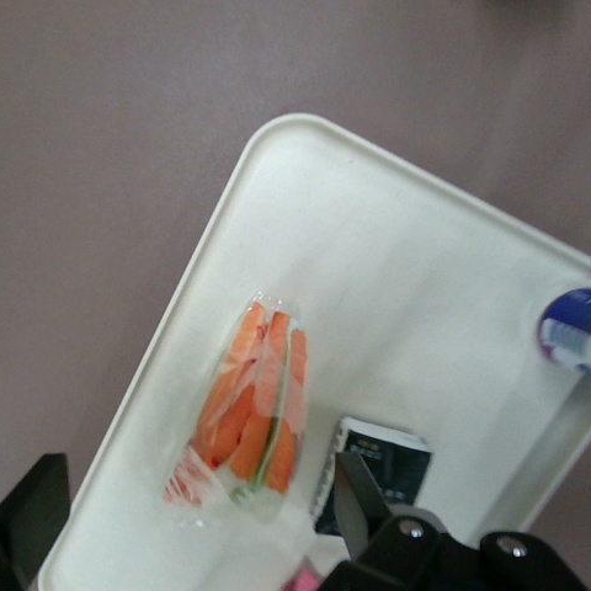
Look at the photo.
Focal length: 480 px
Operator: Question for the scene: gripper goes 200 millimetres ahead in its facing direction — is the tray located at [416, 308] still beyond it?
Options: No | Yes
Robot: No
Operator: Give the horizontal offset in the image from the fingertips to the tray located at [416, 308].
Options: 120 millimetres to the left | 120 millimetres to the right
Robot: 120 millimetres to the right
